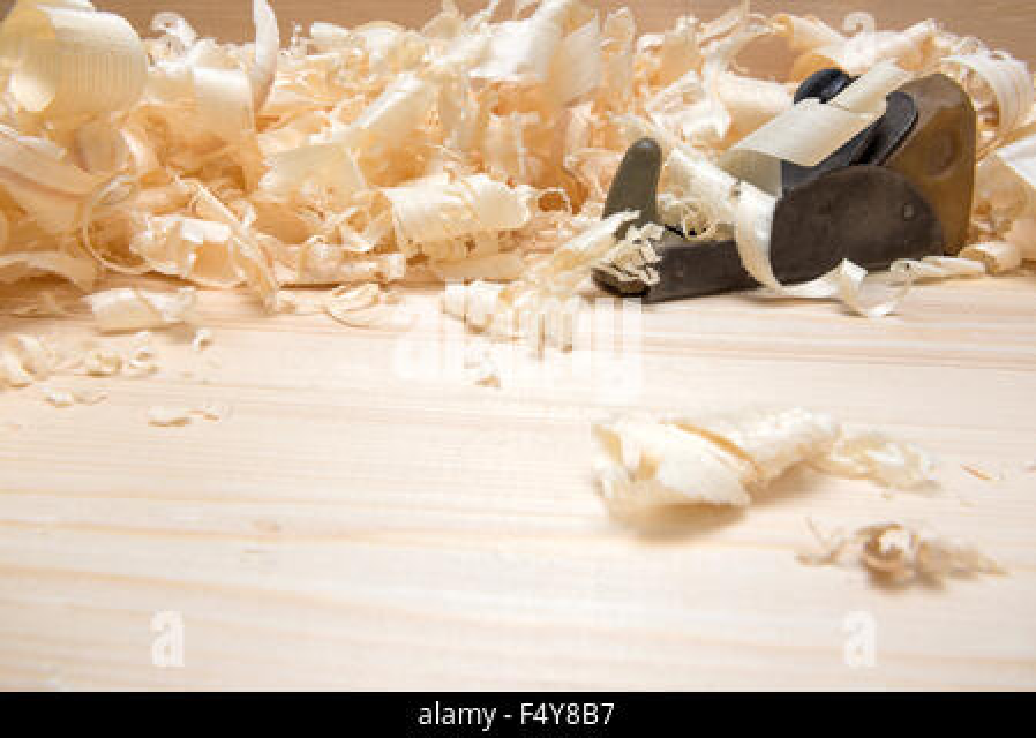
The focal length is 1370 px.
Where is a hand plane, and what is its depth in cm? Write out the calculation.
Position in the image: (824, 199)
Opposite edges: (594, 273), (972, 153)
Apparent size = sqrt((972 - 594)^2 + (273 - 153)^2) = 397 px
True size: about 19.8 cm
Depth = focal length * true size / apparent size = 1370 * 19.8 / 397 = 68.3 cm
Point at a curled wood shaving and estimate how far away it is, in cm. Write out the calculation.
Position in the image: (739, 457)
Opposite edges: (596, 462), (924, 453)
Apparent size = sqrt((924 - 596)^2 + (462 - 453)^2) = 328 px
True size: about 11.9 cm
Depth = focal length * true size / apparent size = 1370 * 11.9 / 328 = 49.7 cm
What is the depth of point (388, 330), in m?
0.629
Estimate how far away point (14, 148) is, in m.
0.629
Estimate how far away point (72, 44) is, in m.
0.623
